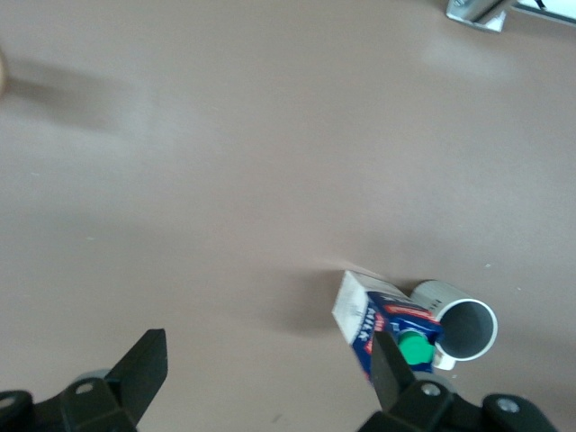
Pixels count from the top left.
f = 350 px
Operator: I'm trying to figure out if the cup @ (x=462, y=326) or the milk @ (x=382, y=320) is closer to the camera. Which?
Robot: In the comparison between the cup @ (x=462, y=326) and the milk @ (x=382, y=320), the closer to the camera is the milk.
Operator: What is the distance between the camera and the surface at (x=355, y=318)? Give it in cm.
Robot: In camera coordinates, the surface at (x=355, y=318) has a depth of 43 centimeters.
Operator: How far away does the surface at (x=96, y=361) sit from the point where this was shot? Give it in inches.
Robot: Seen from the camera, the surface at (x=96, y=361) lies at a depth of 21 inches.
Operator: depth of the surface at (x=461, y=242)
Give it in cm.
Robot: The surface at (x=461, y=242) is at a depth of 53 centimeters.
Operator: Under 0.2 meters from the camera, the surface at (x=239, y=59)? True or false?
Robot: False
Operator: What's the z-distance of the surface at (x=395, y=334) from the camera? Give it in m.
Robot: In camera coordinates, the surface at (x=395, y=334) has a depth of 0.34 meters.
